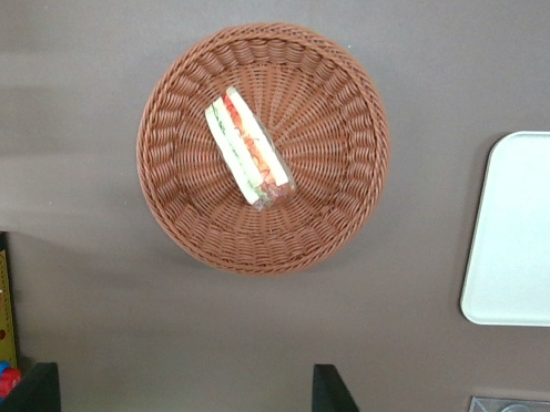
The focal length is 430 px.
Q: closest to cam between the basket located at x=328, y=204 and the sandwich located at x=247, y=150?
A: sandwich
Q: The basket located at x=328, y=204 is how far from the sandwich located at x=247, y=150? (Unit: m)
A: 0.157
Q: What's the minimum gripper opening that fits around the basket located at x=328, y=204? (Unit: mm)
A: 290
